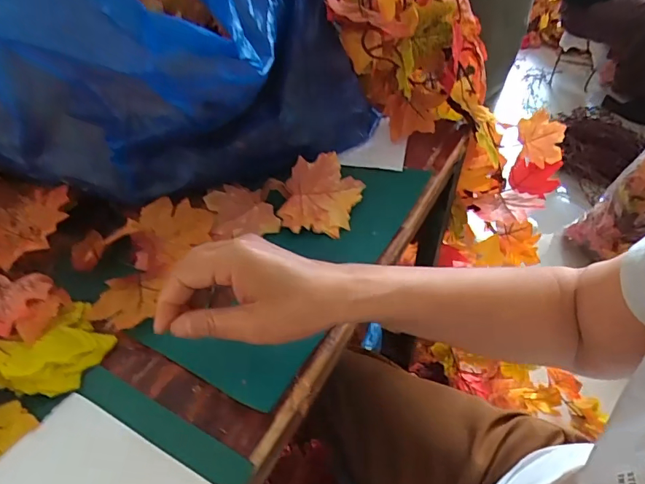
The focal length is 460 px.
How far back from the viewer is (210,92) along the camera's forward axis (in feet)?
1.223

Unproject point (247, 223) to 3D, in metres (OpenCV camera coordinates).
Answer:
(-0.075, -0.019, 0.466)

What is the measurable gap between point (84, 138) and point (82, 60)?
8.6 cm

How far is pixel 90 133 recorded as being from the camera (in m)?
0.422

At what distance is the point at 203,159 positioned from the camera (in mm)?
454

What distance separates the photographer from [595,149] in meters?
1.710

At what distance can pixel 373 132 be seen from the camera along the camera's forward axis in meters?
0.598

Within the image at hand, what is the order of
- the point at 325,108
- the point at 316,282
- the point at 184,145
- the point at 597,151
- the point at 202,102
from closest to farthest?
the point at 316,282
the point at 202,102
the point at 184,145
the point at 325,108
the point at 597,151

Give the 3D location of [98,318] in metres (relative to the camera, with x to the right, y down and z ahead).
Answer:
(-0.189, 0.065, 0.396)

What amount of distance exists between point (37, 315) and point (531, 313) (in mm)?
382

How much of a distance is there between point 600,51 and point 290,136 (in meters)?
2.210

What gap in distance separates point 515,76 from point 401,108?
194.8cm

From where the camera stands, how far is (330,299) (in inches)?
11.91

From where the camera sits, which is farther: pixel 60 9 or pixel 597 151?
pixel 597 151

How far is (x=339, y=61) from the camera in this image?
0.564 meters

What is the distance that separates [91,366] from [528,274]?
35.0cm

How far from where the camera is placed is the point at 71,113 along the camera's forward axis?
415 mm

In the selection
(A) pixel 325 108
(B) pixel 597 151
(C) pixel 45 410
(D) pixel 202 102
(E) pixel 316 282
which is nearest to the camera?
(E) pixel 316 282

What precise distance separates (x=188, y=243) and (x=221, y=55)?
0.577ft

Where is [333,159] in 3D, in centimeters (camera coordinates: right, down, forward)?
(1.2, -8.8, 49.3)

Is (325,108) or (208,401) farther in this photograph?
(325,108)

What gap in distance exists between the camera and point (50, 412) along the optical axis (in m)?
0.331

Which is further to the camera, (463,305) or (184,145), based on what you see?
(184,145)
